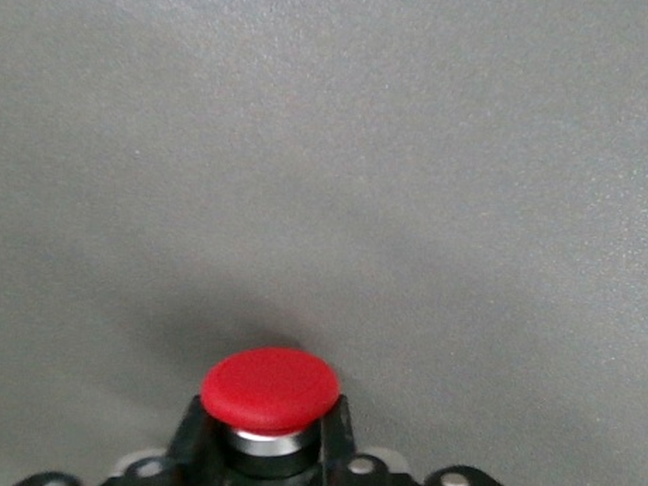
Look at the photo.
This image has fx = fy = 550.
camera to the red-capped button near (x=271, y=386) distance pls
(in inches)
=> 5.9 in
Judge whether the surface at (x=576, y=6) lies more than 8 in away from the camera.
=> no
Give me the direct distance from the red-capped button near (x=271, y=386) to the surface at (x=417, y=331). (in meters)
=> 0.050 m
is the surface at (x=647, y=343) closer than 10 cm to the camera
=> no
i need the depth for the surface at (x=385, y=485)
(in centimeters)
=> 11.2 cm
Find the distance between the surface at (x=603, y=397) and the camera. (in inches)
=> 6.8 in
